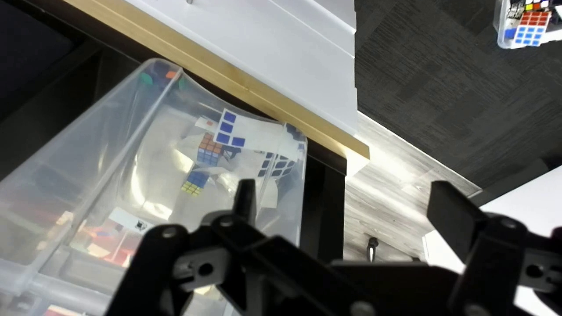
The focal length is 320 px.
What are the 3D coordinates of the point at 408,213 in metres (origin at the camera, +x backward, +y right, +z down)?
(-1.978, 0.766, 0.339)

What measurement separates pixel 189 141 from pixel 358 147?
0.272 metres

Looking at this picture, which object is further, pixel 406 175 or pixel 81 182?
pixel 406 175

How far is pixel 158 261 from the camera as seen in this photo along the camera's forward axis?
93 mm

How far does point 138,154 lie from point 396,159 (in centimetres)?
153.7

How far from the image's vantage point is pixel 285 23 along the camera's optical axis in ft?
2.177

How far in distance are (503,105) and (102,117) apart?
155.3 cm

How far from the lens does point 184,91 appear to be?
0.402 metres

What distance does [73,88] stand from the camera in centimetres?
37.9

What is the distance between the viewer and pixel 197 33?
0.472m

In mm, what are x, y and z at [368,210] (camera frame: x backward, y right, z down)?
(-2019, 532, 327)

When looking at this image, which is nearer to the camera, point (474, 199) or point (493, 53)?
point (493, 53)

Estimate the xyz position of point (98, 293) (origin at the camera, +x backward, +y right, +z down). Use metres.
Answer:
(-0.198, -0.113, 0.083)

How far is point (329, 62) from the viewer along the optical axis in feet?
2.169

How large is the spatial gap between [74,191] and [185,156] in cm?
12.8

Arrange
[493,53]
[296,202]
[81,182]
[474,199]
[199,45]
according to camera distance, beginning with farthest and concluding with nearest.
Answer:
[474,199] → [493,53] → [199,45] → [296,202] → [81,182]

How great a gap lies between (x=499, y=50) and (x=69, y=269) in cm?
148.4

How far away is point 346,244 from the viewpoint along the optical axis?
7.628 ft

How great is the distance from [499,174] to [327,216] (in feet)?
5.232

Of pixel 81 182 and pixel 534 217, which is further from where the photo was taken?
pixel 534 217

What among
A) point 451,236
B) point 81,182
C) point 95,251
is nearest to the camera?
point 451,236

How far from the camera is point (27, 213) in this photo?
0.745ft

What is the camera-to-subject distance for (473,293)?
7.4 centimetres
